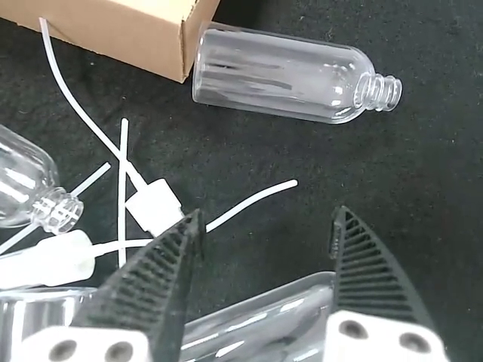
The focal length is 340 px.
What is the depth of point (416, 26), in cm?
23.9
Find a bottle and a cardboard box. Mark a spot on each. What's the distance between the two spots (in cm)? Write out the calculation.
Bottle: at (260, 72), depth ≈ 17.2 cm
Cardboard box: at (148, 34), depth ≈ 16.6 cm
Offset in the image plane ≈ 5.7 cm
Depth offset = 17.2 - 16.6 = 0.6 cm
Distance = √(offset in the image plane² + depth offset²) = √(5.7² + 0.6²) = 5.7 cm
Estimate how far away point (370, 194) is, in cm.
20.1
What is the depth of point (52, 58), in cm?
19.1
